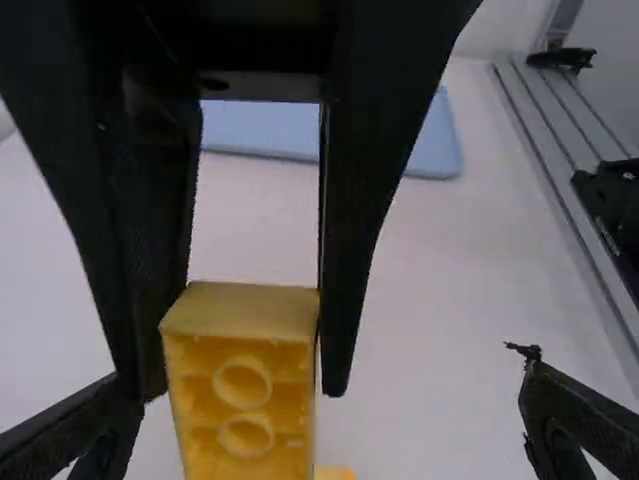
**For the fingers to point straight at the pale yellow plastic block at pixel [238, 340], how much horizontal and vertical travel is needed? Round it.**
left 2 cm and up 2 cm

